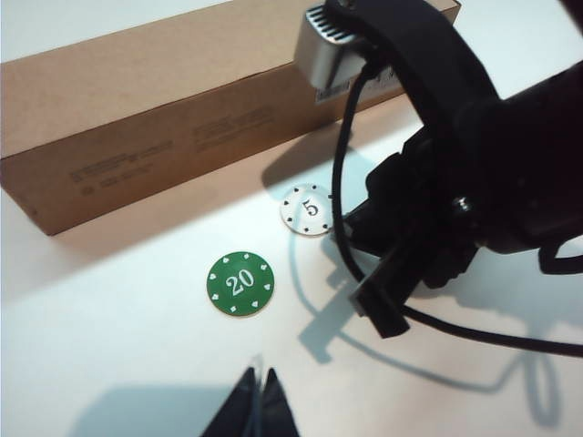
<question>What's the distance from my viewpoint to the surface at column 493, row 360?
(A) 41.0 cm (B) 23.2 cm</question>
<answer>B</answer>
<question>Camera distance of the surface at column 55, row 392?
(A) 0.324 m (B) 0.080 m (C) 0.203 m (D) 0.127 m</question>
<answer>C</answer>
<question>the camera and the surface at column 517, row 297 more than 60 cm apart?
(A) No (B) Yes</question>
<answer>A</answer>
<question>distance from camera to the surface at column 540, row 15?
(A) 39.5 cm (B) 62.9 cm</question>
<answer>A</answer>
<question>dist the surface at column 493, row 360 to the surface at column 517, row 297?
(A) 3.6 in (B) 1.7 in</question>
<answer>B</answer>
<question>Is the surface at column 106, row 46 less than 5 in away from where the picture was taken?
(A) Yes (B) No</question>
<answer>B</answer>
